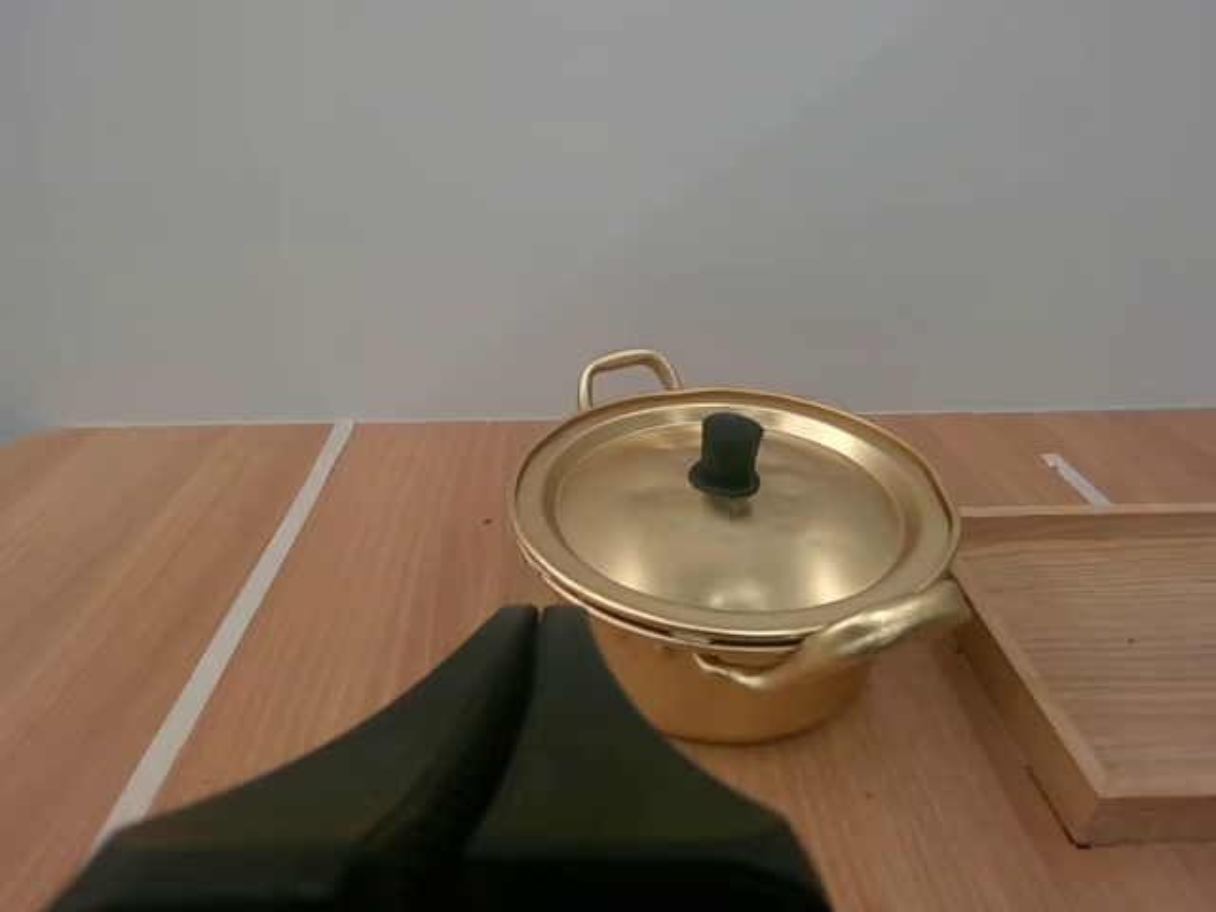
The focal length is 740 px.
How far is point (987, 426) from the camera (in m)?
0.489
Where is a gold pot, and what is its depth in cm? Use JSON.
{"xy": [749, 540], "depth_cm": 25.9}
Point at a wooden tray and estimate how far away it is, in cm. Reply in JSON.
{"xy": [1087, 645], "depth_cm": 30.4}
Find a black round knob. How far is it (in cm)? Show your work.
Position in the image: (724, 474)
Edge pixels: (723, 494), (729, 413)
Apparent size = √((729 − 723)² + (494 − 413)²) = 81 px
Real size ≈ 3.1 cm
Depth = focal length × real size ÷ apparent size = 740 × 3.1 ÷ 81 = 28.3 cm
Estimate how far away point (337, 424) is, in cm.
48.7
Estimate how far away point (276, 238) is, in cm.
42.8
